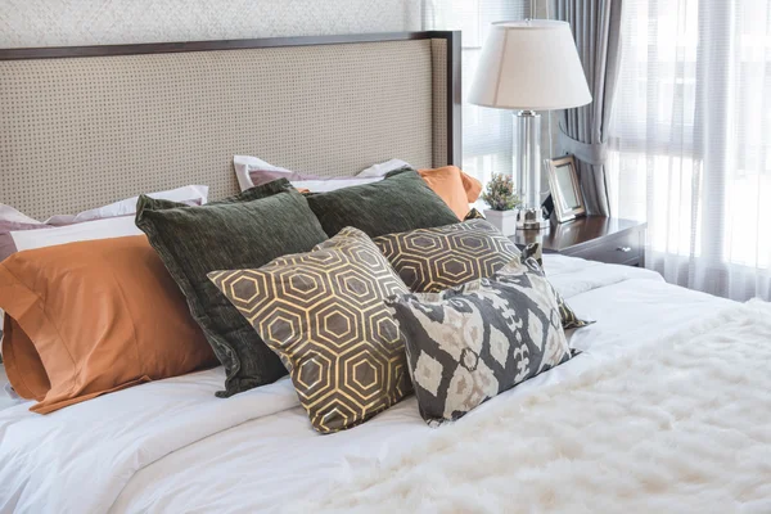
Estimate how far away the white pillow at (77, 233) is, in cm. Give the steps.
Edge pixels: (14, 242), (136, 225)
Real size ≈ 30.3 cm
Size in pixels = √((136 - 14)² + (242 - 225)²) = 123 px
Focal length ≈ 890 px
Depth = focal length × real size / size in pixels = 890 × 30.3 / 123 = 219.2 cm
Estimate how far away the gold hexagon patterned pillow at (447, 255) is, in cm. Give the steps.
Edge pixels: (392, 267), (517, 245)
Real size ≈ 32.5 cm
Size in pixels = √((517 - 392)² + (267 - 245)²) = 127 px
Depth = focal length × real size / size in pixels = 890 × 32.5 / 127 = 227.8 cm
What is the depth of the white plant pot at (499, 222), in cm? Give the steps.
Edge pixels: (483, 213), (517, 213)
Real size ≈ 12.9 cm
Size in pixels = 517 - 483 = 34 px
Depth = focal length × real size / size in pixels = 890 × 12.9 / 34 = 337.7 cm
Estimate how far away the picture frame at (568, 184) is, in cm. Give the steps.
Edge pixels: (559, 157), (571, 220)
Real size ≈ 27.1 cm
Size in pixels = √((571 - 559)² + (220 - 157)²) = 64 px
Depth = focal length × real size / size in pixels = 890 × 27.1 / 64 = 376.9 cm
